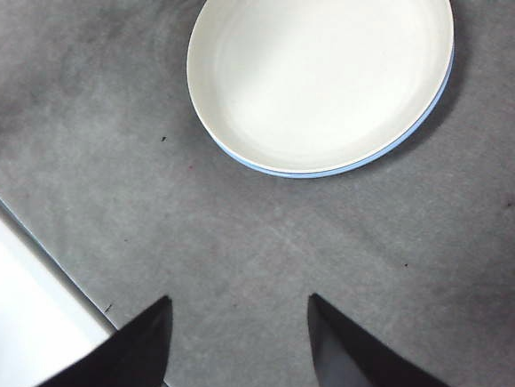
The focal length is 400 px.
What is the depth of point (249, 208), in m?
0.33
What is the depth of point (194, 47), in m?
0.36
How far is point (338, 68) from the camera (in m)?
0.32
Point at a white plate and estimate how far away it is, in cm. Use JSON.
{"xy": [306, 88], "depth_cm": 33.0}
